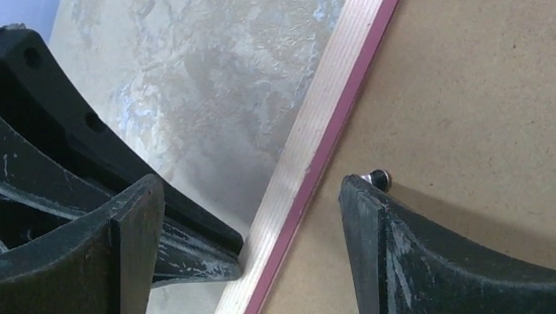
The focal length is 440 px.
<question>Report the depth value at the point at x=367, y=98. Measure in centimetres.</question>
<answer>15.6 cm</answer>
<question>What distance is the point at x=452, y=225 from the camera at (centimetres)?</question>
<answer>13.3 cm</answer>
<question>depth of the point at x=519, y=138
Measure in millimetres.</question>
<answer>121 mm</answer>
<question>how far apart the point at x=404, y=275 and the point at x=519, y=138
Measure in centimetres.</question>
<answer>5.9 cm</answer>
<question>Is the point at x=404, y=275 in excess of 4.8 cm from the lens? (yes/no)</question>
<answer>Yes</answer>
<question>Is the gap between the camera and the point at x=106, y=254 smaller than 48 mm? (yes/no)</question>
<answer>No</answer>
